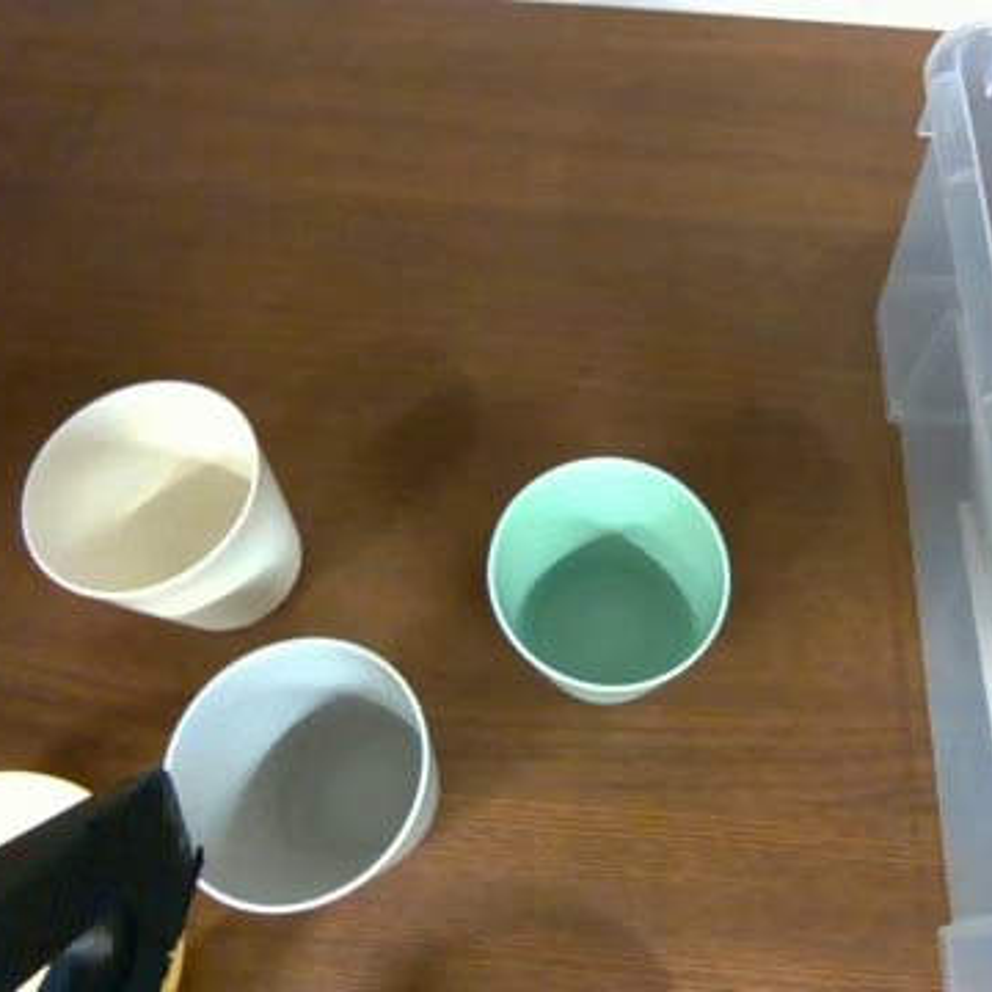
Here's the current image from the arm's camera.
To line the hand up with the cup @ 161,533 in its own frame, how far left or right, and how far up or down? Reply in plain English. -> Move 173mm left and 86mm down.
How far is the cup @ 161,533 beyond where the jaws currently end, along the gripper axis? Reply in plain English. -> I'd say 222mm.
